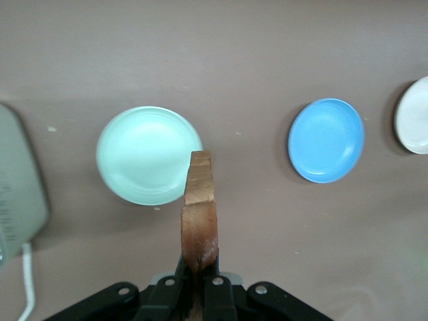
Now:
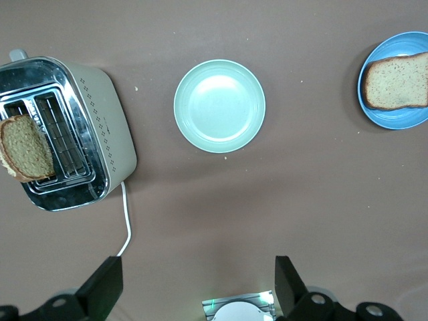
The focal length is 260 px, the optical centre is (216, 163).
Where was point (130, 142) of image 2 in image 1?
[38, 193]
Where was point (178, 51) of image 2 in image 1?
[106, 91]
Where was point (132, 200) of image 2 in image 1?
[38, 260]
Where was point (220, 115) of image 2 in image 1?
[152, 164]
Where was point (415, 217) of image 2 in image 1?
[333, 259]
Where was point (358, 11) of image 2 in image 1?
[289, 73]
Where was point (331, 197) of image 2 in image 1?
[263, 246]
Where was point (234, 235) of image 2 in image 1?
hidden
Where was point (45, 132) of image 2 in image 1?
out of view
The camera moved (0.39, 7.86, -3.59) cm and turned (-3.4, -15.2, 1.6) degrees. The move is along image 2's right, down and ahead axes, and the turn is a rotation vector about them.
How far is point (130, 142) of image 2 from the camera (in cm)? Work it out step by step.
Same point in image 1: (38, 193)
Lens distortion: small
Without the rotation = (38, 193) rotated by (3.4, 15.2, -1.6) degrees = (127, 178)
Shift in y = 178 - 142 = 36 px
Pixels from centre = 178 - 163 = 15 px
Depth = (focal length · move down - pixels from centre · move ahead) / shift = (260 · 7.86 - 15 · (-3.59)) / 36 = (2043.6 - (-53.85)) / 36 = 2097.45 / 36 = 58.3 cm
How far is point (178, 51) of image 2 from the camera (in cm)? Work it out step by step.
Same point in image 1: (106, 91)
Lens distortion: small
Without the rotation = (106, 91) rotated by (3.4, 15.2, -1.6) degrees = (178, 82)
Shift in y = 82 - 51 = 31 px
Pixels from centre = 82 - 163 = -81 px
Depth = (focal length · move down - pixels from centre · move ahead) / shift = (260 · 7.86 - (-81) · (-3.59)) / 31 = (2043.6 - 290.79) / 31 = 1752.81 / 31 = 56.5 cm
